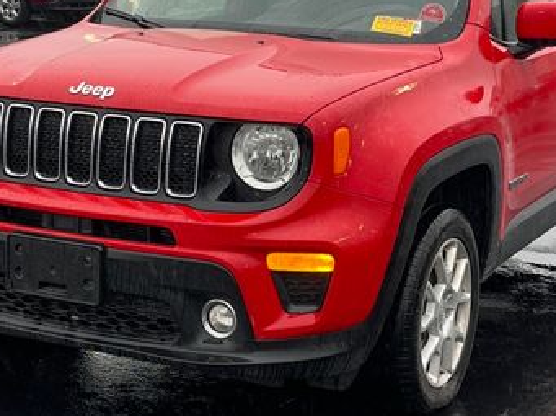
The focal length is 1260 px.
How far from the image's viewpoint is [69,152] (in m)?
4.03

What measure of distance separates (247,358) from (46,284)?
701 mm

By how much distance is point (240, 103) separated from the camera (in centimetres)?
387

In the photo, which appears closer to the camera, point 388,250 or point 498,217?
point 388,250

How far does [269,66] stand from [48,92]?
74 cm

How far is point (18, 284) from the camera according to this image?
4.07 metres

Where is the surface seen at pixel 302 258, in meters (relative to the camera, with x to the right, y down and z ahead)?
(0.07, 0.15, 3.80)

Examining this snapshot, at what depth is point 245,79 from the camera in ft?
13.3

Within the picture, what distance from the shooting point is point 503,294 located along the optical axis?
6092 millimetres

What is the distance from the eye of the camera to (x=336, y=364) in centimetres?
395

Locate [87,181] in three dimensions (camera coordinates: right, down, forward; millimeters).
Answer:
(-606, -83, 3997)

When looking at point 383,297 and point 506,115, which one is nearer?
point 383,297

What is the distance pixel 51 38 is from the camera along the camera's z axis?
4807 millimetres

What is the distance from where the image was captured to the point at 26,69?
4.27 metres

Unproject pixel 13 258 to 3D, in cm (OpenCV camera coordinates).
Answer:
(-85, 16, 405)

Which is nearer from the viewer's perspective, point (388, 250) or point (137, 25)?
point (388, 250)

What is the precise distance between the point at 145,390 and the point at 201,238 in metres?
1.06

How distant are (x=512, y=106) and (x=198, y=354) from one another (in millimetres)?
1744

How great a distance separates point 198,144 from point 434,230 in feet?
3.04

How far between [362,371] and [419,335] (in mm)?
249

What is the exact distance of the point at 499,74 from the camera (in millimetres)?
4806
